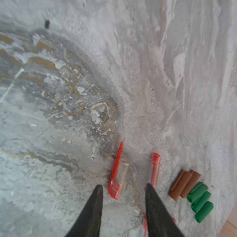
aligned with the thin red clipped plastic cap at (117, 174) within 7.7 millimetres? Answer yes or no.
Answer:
No.
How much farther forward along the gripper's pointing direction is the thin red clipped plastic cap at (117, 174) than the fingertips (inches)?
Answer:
Around 1.2 inches.
